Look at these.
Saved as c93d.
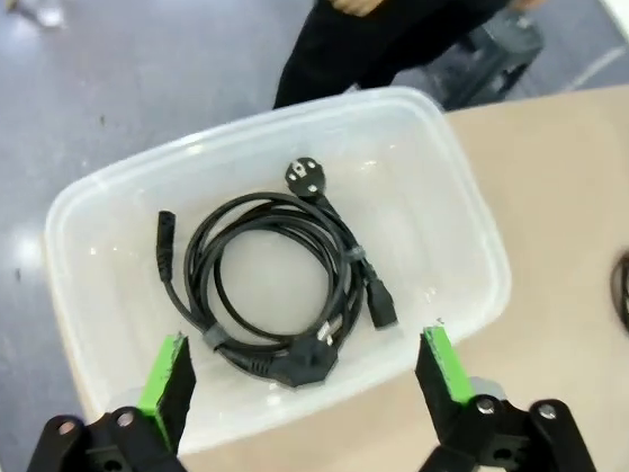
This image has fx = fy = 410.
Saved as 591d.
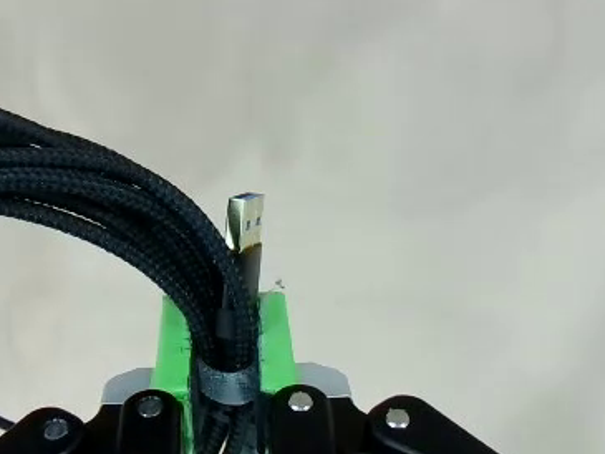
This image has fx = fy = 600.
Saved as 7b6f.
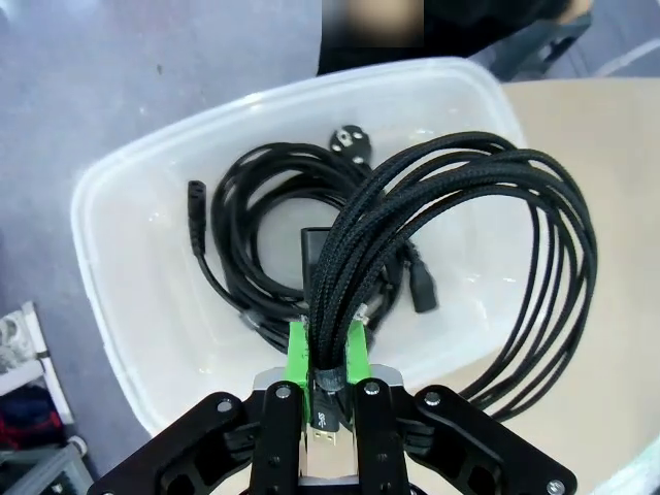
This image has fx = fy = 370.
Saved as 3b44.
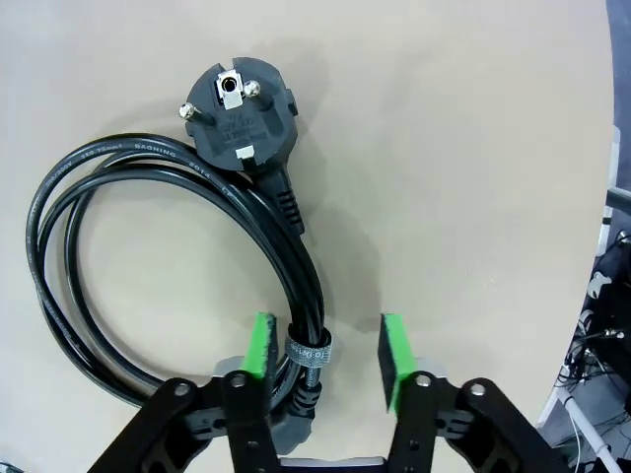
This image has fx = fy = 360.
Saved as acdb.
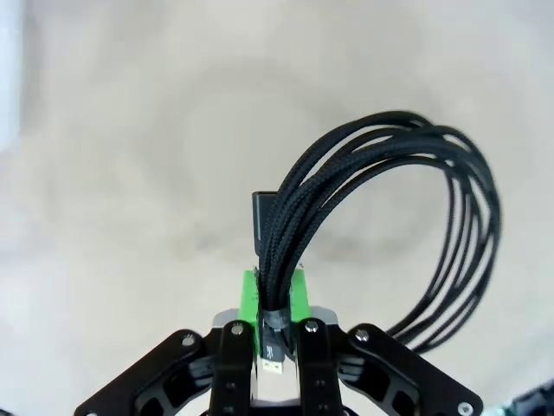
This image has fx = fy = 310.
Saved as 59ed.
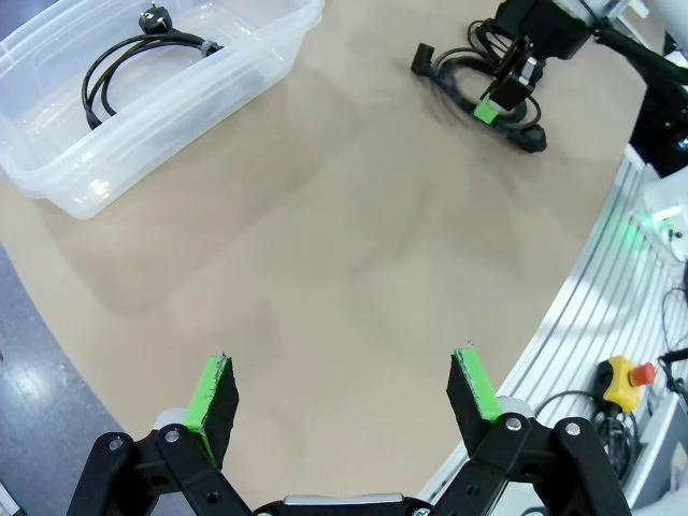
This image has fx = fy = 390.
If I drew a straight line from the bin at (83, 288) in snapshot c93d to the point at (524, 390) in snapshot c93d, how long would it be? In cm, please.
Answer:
46.3
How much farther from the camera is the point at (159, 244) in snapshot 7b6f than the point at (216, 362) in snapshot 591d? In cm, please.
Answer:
18.9
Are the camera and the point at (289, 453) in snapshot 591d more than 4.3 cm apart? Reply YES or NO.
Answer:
YES.
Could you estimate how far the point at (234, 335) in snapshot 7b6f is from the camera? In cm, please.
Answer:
33.3
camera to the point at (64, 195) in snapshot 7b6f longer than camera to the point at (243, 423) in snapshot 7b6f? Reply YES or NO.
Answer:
YES.
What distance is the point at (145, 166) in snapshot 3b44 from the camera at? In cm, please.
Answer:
13.2
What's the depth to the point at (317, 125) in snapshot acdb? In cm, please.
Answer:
22.1
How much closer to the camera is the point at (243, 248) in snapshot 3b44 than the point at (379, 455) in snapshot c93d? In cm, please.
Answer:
21.3
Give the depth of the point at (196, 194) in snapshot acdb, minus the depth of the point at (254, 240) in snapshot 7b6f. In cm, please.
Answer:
-8.7
